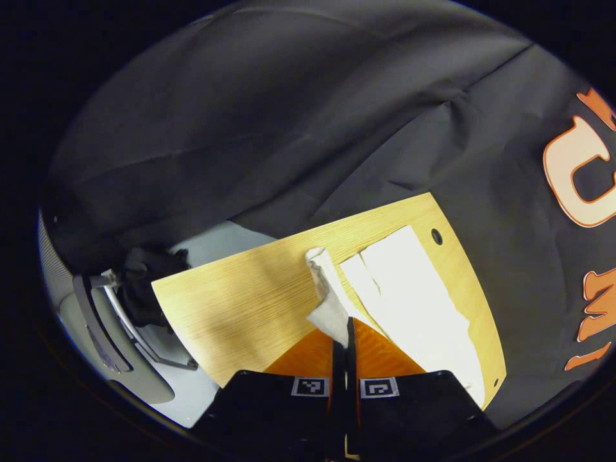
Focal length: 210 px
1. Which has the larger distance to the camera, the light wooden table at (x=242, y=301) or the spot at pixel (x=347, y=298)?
The spot at pixel (x=347, y=298)
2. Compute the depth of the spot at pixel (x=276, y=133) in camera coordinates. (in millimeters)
Around 445 millimeters
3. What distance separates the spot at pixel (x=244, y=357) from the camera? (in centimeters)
Around 20.6 centimeters
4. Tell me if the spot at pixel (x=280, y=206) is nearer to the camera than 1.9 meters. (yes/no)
Yes
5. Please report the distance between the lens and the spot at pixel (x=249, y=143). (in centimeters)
Around 45.2 centimeters
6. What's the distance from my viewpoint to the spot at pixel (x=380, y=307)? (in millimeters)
Around 301 millimeters
